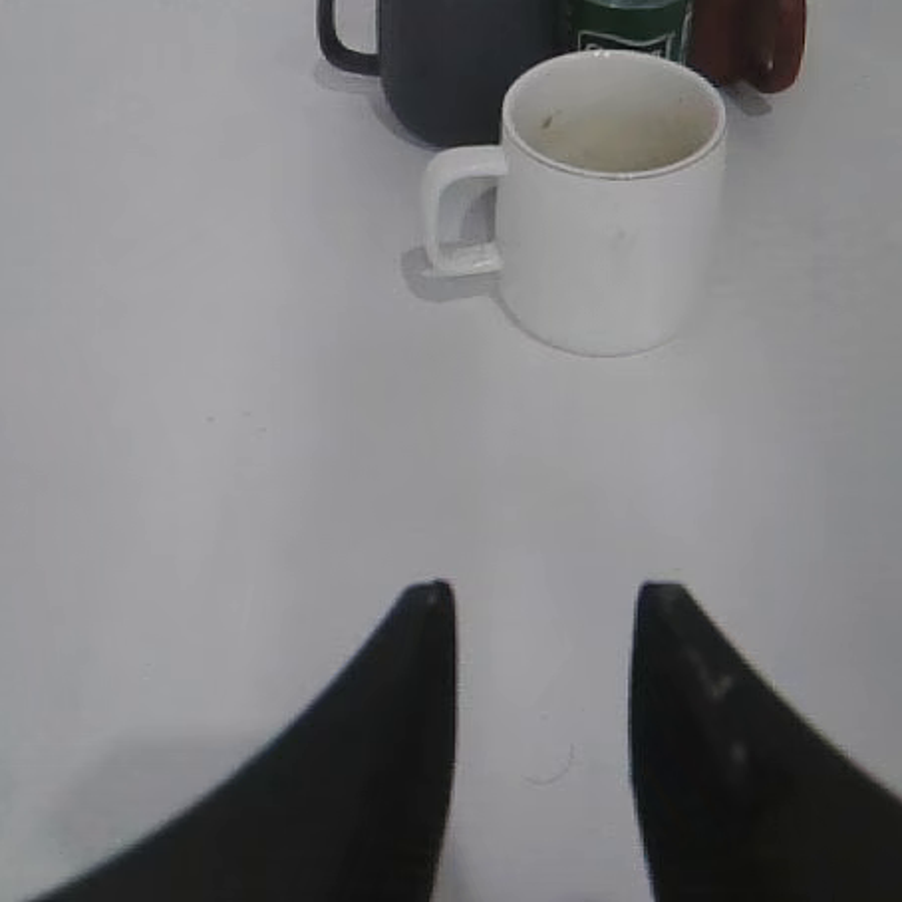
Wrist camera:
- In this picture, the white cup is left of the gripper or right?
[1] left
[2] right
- 2
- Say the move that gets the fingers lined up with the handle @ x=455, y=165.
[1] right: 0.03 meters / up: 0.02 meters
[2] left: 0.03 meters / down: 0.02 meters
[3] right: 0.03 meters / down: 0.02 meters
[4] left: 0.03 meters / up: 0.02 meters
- 4
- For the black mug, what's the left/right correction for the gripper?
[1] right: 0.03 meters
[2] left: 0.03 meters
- 2
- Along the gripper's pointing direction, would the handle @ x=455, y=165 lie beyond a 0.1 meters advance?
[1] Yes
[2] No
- 1
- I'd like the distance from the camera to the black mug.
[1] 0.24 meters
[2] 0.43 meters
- 2
